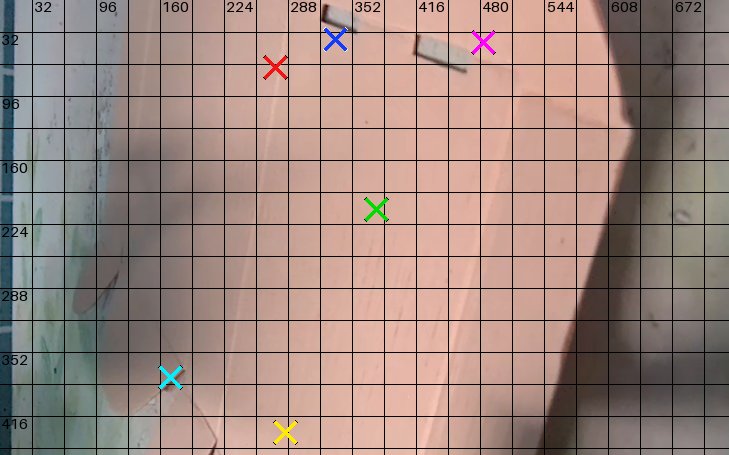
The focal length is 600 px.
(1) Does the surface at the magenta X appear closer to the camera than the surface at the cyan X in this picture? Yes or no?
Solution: yes
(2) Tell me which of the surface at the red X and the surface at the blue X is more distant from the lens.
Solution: the surface at the red X
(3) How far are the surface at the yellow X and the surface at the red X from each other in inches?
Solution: approximately 4.2 in
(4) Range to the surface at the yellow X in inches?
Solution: approximately 7.6 in
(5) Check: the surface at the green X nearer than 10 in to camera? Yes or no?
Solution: yes
